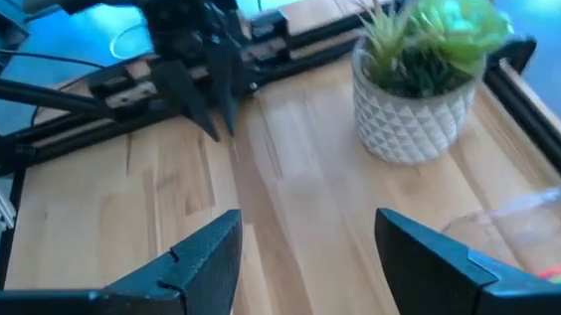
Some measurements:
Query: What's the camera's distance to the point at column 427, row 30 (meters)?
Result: 0.295 meters.
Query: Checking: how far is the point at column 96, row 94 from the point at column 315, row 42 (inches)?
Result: 14.1 inches.
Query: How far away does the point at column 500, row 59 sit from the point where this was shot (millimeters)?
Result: 438 millimeters.
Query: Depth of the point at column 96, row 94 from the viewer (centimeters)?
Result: 49.2 centimeters.
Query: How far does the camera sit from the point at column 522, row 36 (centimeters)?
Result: 43.4 centimeters.
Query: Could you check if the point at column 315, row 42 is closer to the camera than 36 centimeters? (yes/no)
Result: No.
